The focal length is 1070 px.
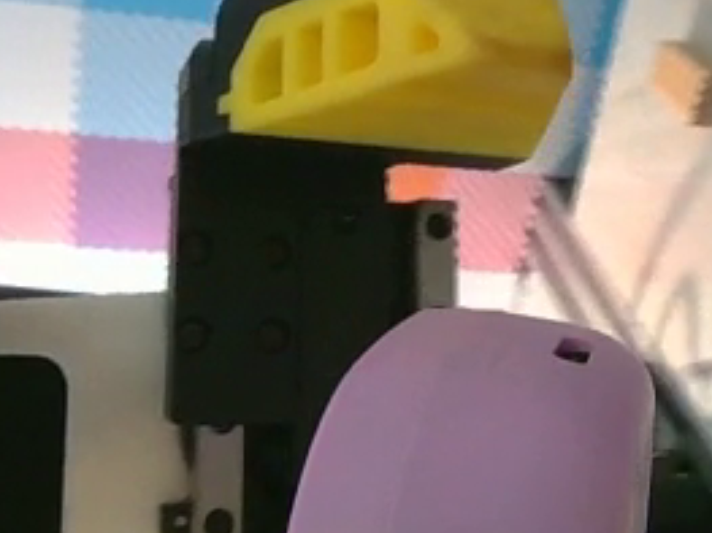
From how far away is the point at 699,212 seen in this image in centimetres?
55.0

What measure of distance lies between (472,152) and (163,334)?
0.076m

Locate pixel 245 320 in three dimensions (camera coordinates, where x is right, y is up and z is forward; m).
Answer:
(-0.021, -0.010, 0.208)

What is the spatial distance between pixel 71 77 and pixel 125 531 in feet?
1.804

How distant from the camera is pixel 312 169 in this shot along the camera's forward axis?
0.710 feet

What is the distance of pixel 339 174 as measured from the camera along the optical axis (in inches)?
8.56

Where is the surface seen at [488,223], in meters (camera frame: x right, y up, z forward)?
(0.101, 0.033, 0.806)

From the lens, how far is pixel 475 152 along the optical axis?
178 millimetres

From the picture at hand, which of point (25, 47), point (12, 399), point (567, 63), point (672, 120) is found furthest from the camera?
point (25, 47)

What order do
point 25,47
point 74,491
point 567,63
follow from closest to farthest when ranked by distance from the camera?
point 567,63
point 74,491
point 25,47

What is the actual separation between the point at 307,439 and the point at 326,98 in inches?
2.79

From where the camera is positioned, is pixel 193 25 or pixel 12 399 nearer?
pixel 12 399

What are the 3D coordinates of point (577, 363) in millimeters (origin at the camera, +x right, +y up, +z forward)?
(19, -8, 91)

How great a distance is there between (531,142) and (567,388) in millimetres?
89

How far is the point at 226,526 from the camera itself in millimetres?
207

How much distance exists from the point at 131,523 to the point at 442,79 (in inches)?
4.30

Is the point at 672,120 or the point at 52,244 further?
the point at 52,244

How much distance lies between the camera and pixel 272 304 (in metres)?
0.210

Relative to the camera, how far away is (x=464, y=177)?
2.570 ft

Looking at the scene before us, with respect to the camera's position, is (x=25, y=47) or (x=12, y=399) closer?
(x=12, y=399)

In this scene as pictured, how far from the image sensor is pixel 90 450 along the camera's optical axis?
20.5 centimetres

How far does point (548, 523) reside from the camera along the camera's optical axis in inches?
3.09

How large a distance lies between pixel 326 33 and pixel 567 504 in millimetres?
104
